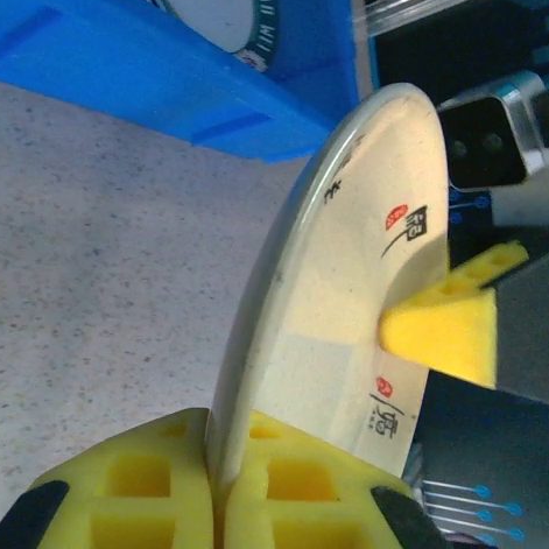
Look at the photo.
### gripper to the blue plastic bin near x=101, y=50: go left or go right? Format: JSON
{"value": "left"}

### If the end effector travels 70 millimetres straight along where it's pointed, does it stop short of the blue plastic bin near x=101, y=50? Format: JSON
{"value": true}

